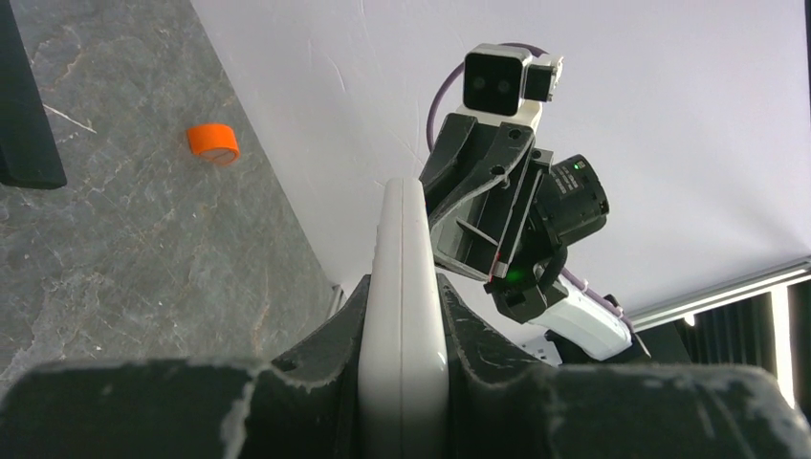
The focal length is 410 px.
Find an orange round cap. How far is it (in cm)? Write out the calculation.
Pixel: (212, 142)
Opposite edges: (212, 123), (212, 162)
Span in the image = 162 - 123 = 39 px
Real span ≈ 4.7 cm
Distance = focal length · real span / span in the image = 410 · 4.7 / 39 = 49.4 cm
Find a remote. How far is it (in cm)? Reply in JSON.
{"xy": [403, 277], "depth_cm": 9.8}
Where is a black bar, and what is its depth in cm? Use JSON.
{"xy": [24, 105], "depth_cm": 28.7}
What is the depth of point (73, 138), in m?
0.327
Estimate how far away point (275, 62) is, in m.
0.691
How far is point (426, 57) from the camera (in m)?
0.696
